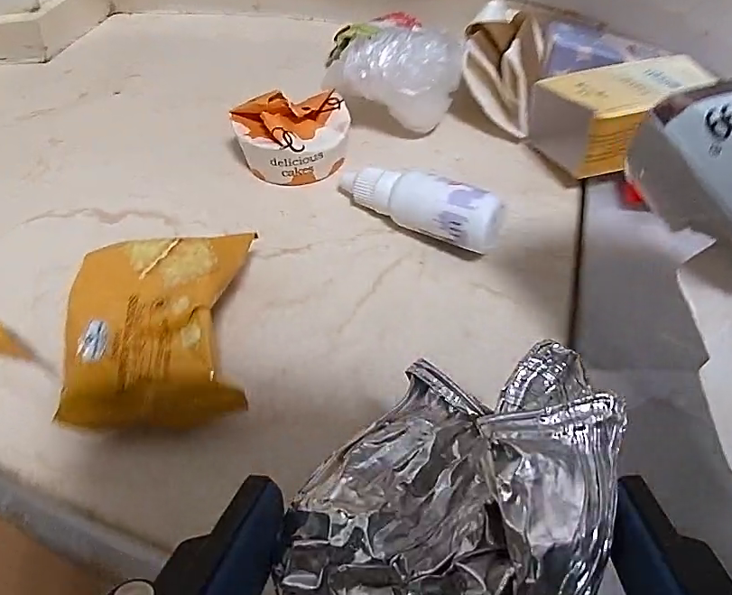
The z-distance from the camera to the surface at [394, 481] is 10 centimeters.
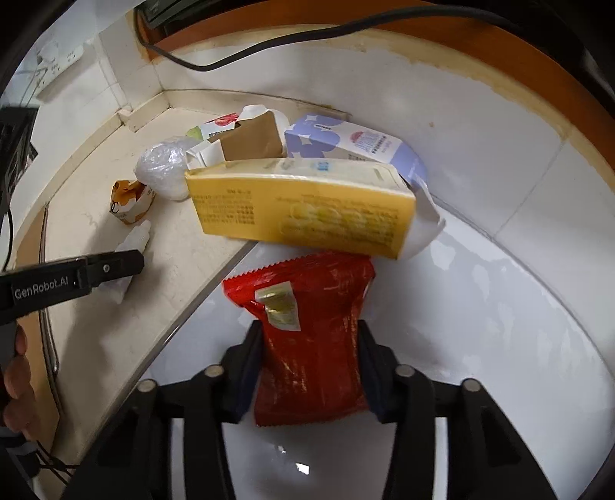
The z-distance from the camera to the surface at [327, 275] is 12 centimeters.
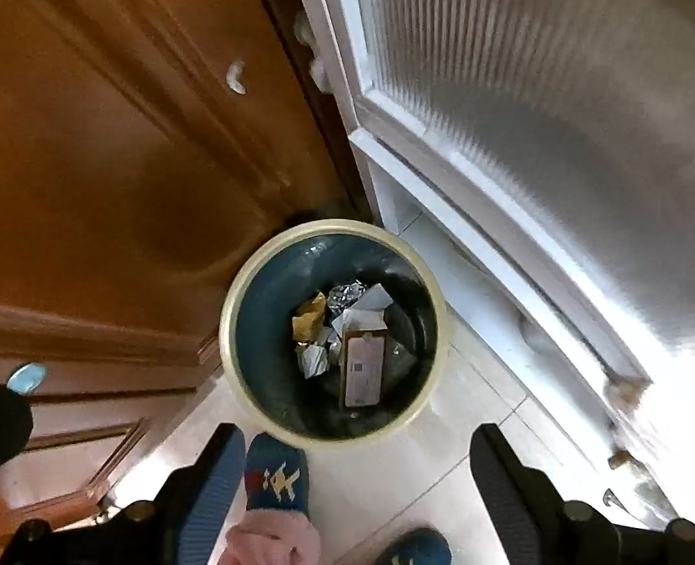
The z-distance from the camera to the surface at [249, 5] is 19 centimeters.
